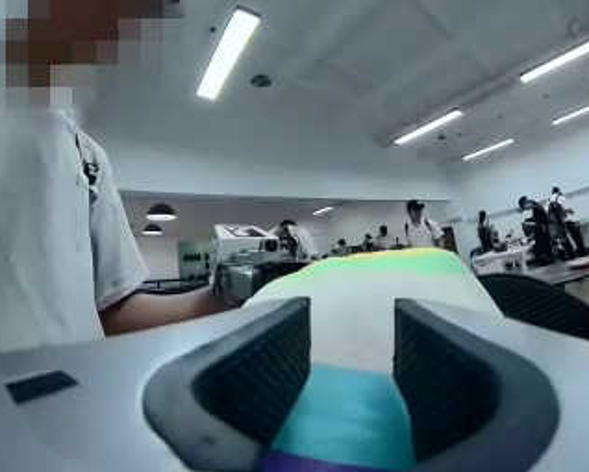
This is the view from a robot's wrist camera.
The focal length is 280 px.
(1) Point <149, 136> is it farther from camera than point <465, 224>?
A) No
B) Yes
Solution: A
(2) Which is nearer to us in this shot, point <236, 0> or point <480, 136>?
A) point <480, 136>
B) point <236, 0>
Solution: B
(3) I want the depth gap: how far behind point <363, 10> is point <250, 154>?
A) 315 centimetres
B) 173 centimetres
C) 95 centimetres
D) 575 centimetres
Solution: B
